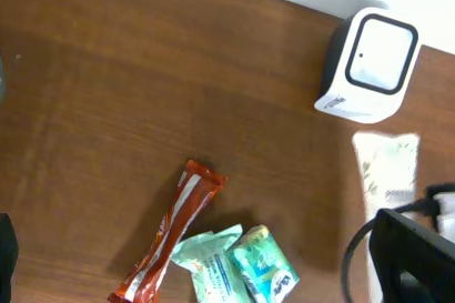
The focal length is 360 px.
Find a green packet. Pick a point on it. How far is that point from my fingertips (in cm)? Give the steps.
Where the fingertips would meet: pixel (192, 232), depth ~ 9.5 cm
Green packet: pixel (270, 276), depth ~ 39.4 cm
Ahead = object depth - fingertip depth = 39.4 - 9.5 = 29.9 cm
Right of the fingertips ~ 8.2 cm
Down from the fingertips ~ 15.5 cm
Distance = sqrt(ahead**2 + right**2 + down**2) = sqrt(29.9**2 + 8.2**2 + 15.5**2) = 34.7 cm
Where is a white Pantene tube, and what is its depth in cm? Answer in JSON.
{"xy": [386, 152], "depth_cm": 45.2}
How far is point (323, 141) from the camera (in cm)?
47.8
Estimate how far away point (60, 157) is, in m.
0.427
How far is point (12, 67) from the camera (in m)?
0.440
